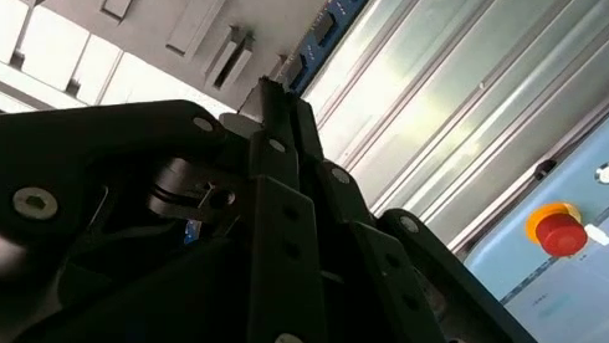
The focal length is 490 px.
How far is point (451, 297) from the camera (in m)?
0.11
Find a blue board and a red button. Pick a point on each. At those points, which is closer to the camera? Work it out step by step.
Blue board: pixel (581, 302), depth ≈ 38.4 cm
Red button: pixel (561, 234), depth ≈ 32.4 cm
Comparison: 32.4 < 38.4
Answer: red button
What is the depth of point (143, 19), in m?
0.30
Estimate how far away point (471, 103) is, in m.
0.33
